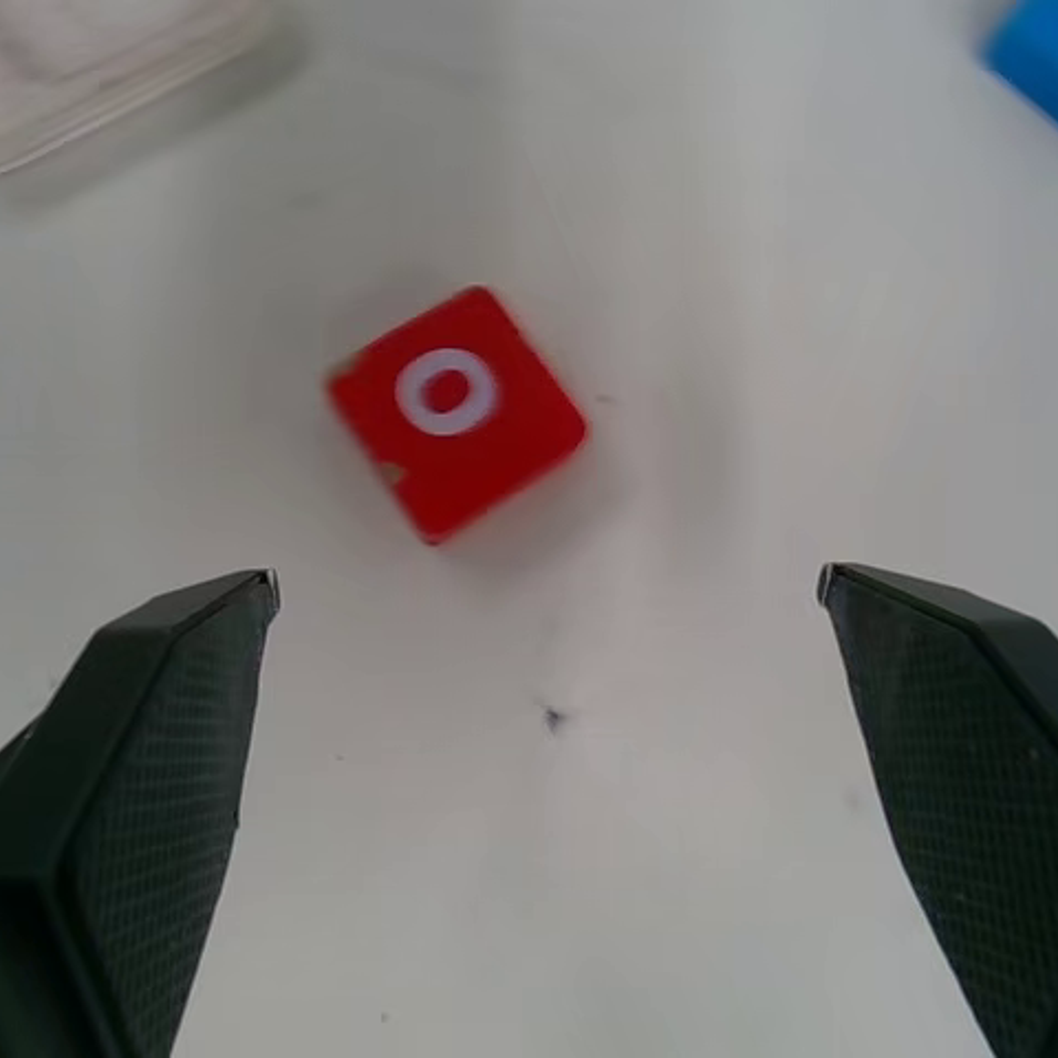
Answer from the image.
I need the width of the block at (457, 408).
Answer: Something like 0.036 metres.
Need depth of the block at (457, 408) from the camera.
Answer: Depth: 0.155 metres.
